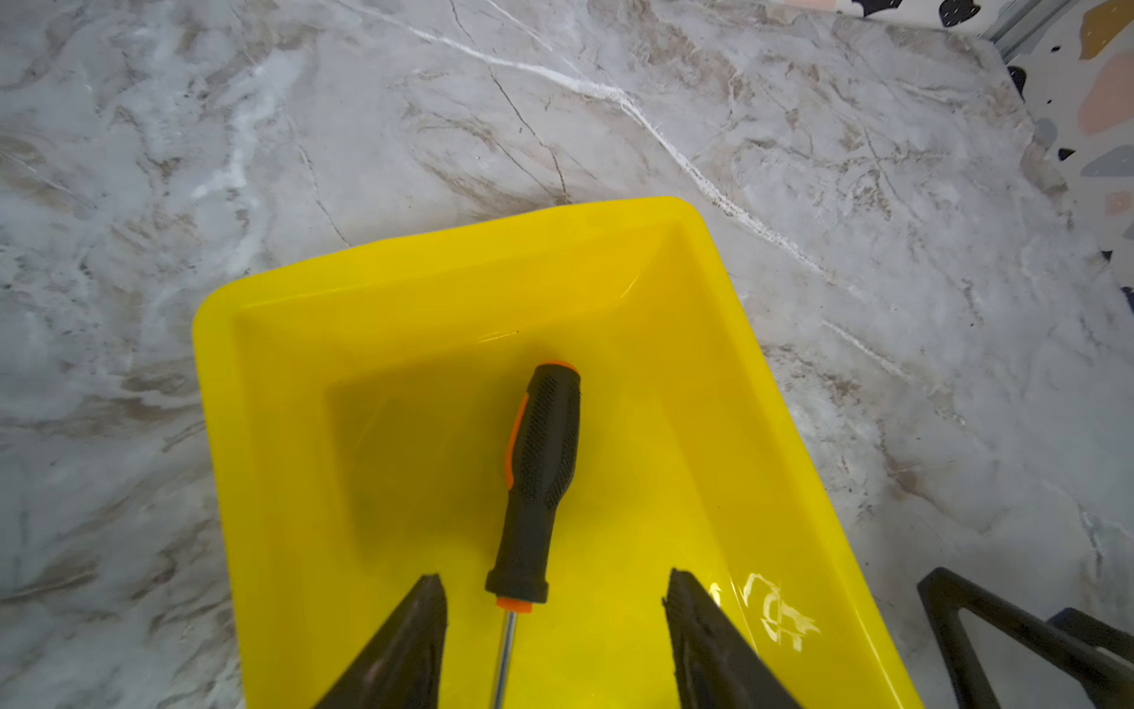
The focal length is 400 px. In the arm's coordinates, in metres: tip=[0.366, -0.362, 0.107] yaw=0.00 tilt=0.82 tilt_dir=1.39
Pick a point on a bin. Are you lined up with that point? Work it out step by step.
Bin: pixel (430, 257)
Spot straight below the gripper: (525, 571)
Gap right in the image: about -0.041 m
Gap up in the image: about 0.098 m
Image right, in the arm's axes = (cos(yaw), sin(yaw)) = (cos(0.00), sin(0.00)) = (1.000, 0.000)
Image up, in the arm's axes = (-sin(yaw), cos(yaw)) = (0.000, 1.000)
Move = gap right * image right + gap up * image up = -0.041 * (1.000, 0.000) + 0.098 * (0.000, 1.000) = (-0.041, 0.098) m
Target = tip + move = (0.366, -0.362) + (-0.041, 0.098) = (0.325, -0.264) m
Distance to move = sqrt((-0.041)^2 + 0.098^2) = 0.106 m
Lined up (within 0.02 m)? 0.106 >= 0.02, so no
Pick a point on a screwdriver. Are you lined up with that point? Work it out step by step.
Screwdriver: pixel (544, 459)
Spot straight below the gripper: (525, 571)
Gap right in the image: about 0.006 m
Gap up in the image: about 0.039 m
Image right, in the arm's axes = (cos(yaw), sin(yaw)) = (cos(0.00), sin(0.00)) = (1.000, 0.000)
Image up, in the arm's axes = (-sin(yaw), cos(yaw)) = (0.000, 1.000)
Move = gap right * image right + gap up * image up = 0.006 * (1.000, 0.000) + 0.039 * (0.000, 1.000) = (0.006, 0.039) m
Target = tip + move = (0.366, -0.362) + (0.006, 0.039) = (0.372, -0.323) m
Distance to move = sqrt(0.006^2 + 0.039^2) = 0.039 m
Lined up (within 0.02 m)? 0.039 >= 0.02, so no
